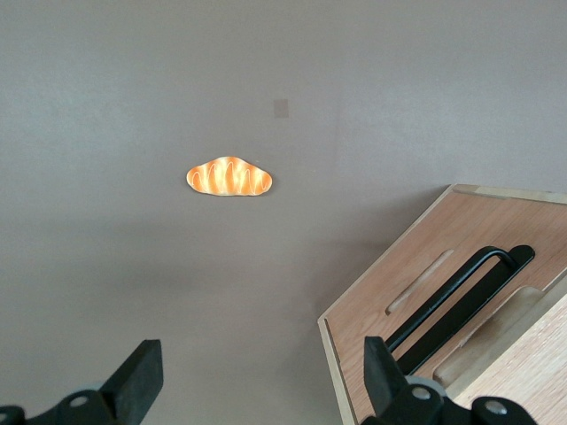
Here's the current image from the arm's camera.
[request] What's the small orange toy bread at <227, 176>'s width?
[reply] 0.062 m.
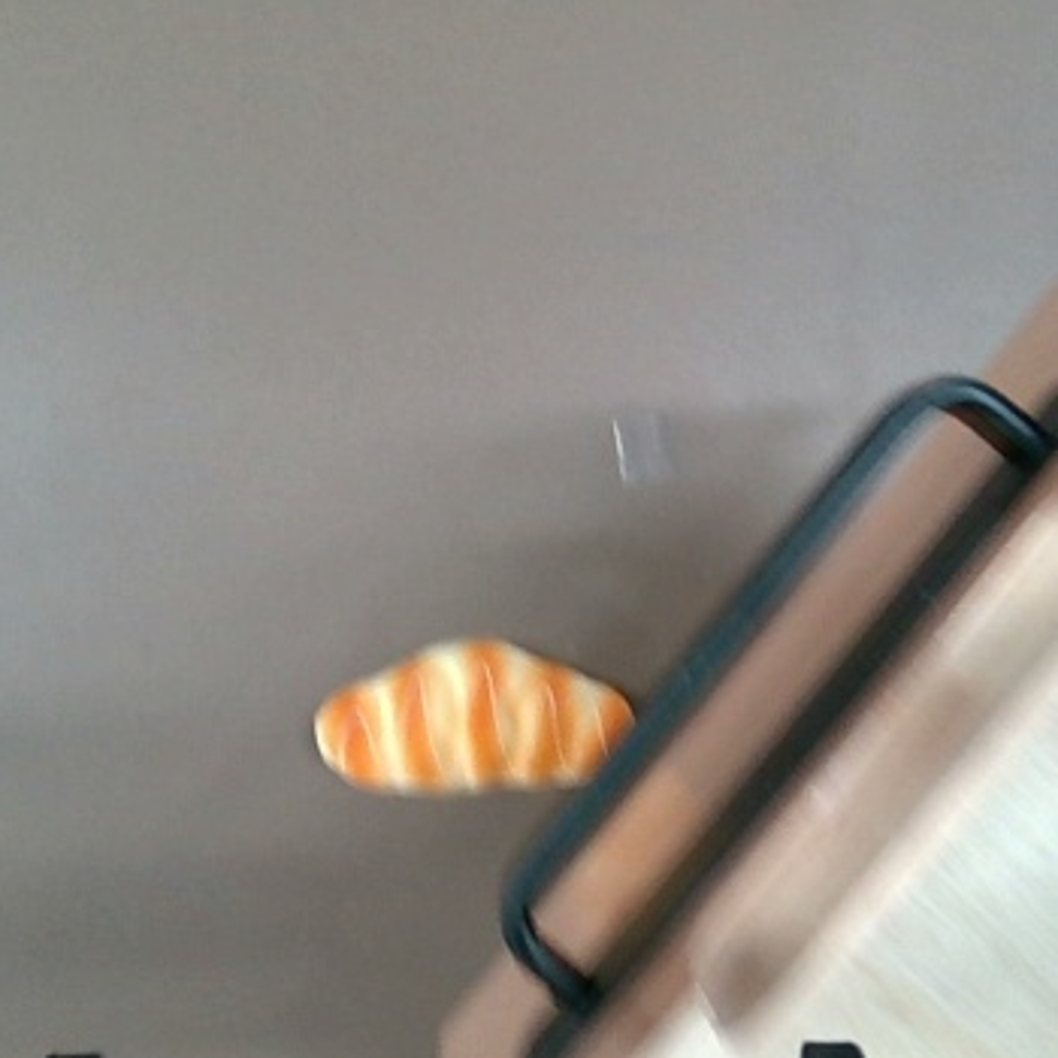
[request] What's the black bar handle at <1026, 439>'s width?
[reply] 0.033 m.
